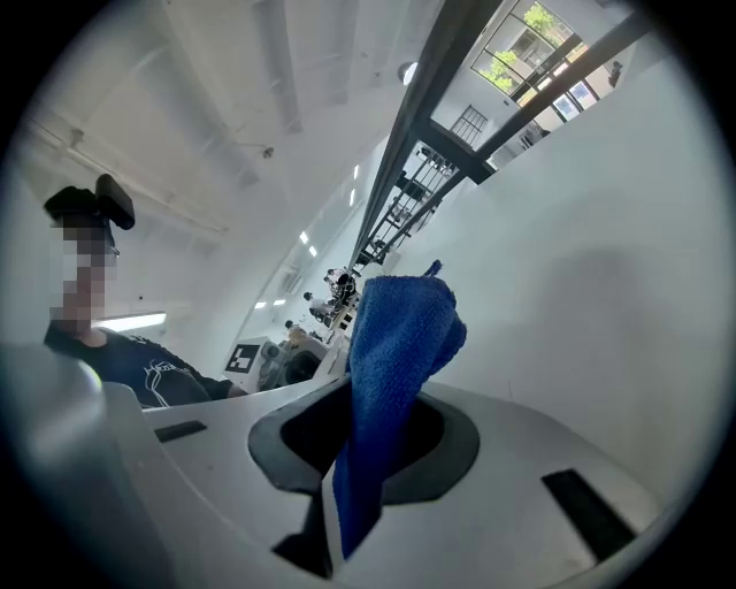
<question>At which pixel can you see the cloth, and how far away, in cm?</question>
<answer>(397, 369), 7.5 cm</answer>
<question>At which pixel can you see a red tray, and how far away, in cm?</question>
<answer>The camera can't see the red tray from here.</answer>
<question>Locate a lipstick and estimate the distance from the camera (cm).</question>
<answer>No lipstick in view, so I can't say.</answer>
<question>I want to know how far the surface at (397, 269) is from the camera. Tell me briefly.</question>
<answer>Estimated at 58.5 cm.</answer>
